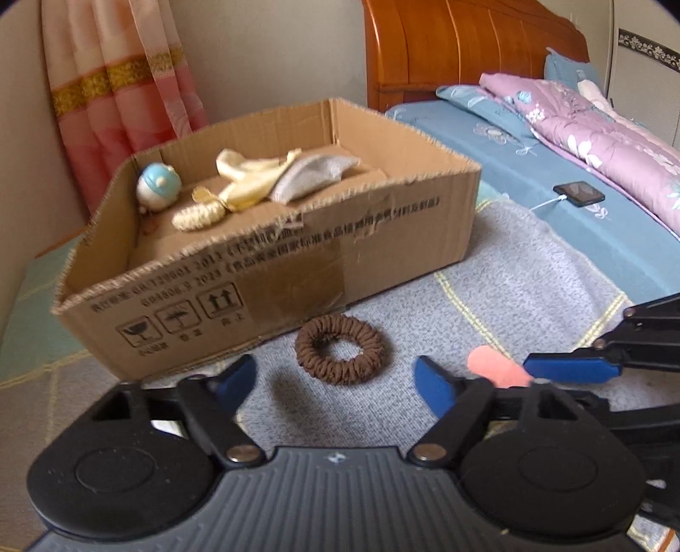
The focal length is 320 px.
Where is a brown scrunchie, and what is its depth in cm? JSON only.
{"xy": [327, 328], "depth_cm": 17.6}
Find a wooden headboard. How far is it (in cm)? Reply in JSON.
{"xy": [421, 45], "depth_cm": 84.9}
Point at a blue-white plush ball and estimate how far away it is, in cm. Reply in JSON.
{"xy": [159, 184], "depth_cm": 26.2}
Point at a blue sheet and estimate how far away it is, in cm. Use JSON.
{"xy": [522, 175], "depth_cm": 58.6}
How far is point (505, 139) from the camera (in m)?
0.738
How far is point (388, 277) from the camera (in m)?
0.197
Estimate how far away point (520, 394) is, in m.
0.081
